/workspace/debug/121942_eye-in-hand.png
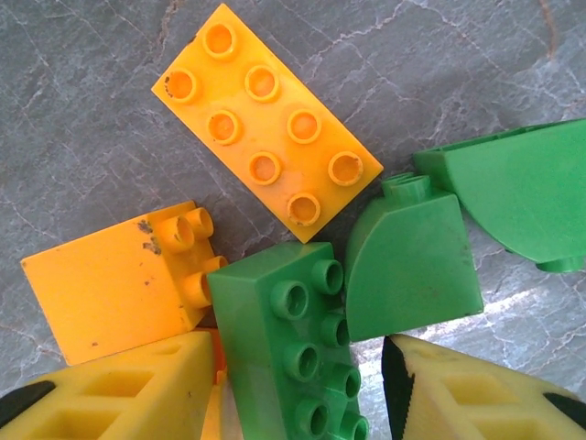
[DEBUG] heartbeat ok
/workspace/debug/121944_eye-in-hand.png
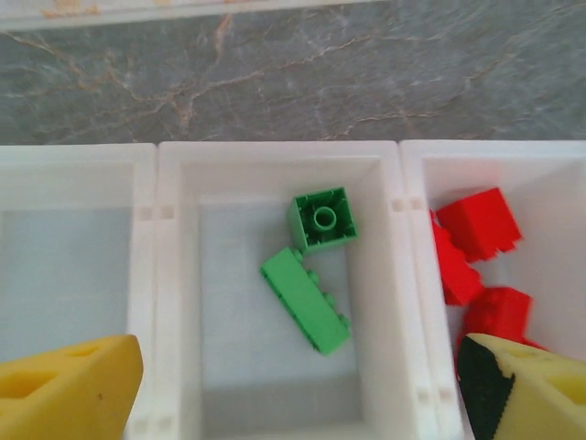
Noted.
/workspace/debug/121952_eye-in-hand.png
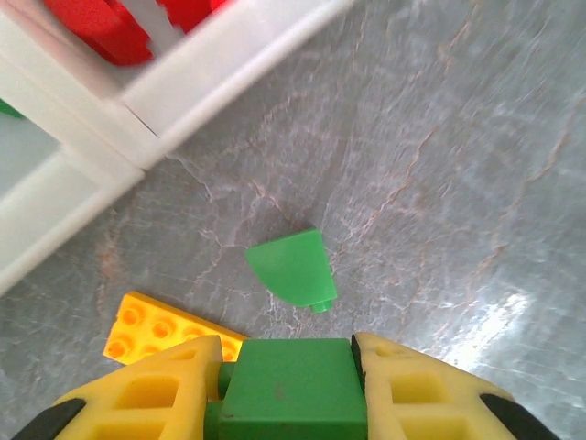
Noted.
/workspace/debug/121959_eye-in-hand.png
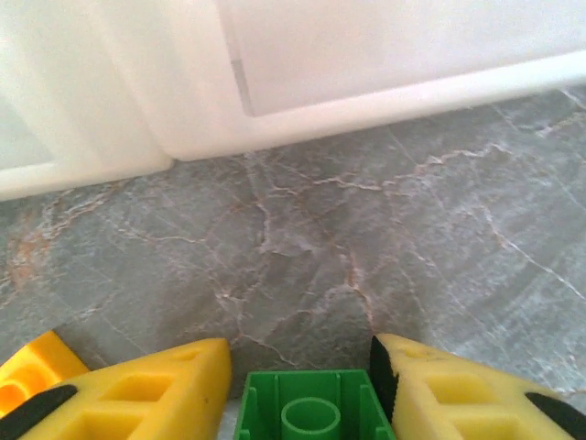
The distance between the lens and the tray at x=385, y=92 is 57 millimetres.
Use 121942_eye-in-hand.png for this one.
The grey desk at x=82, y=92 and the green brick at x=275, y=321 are 96 millimetres apart.
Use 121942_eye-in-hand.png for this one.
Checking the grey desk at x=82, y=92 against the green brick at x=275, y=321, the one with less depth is the green brick.
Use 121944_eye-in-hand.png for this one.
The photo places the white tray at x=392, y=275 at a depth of 179 millimetres.
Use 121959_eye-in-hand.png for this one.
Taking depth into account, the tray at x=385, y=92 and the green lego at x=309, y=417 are 69 millimetres apart.
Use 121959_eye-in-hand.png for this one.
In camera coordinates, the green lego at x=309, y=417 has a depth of 80 millimetres.
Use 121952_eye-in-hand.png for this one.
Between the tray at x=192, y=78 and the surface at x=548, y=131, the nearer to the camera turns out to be the tray at x=192, y=78.
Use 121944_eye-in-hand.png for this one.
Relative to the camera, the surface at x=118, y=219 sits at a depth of 232 millimetres.
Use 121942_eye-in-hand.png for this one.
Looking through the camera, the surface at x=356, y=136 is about 108 millimetres away.
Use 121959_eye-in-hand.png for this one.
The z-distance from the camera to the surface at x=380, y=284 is 93 millimetres.
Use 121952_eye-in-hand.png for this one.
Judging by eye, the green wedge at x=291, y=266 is 144 millimetres from the camera.
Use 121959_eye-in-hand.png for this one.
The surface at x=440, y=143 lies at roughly 91 millimetres from the camera.
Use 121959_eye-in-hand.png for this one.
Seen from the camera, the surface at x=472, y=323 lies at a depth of 94 millimetres.
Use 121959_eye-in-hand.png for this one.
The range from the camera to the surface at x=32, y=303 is 94 millimetres.
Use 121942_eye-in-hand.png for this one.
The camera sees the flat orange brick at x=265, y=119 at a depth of 100 millimetres.
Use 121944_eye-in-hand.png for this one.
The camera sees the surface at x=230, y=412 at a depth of 218 millimetres.
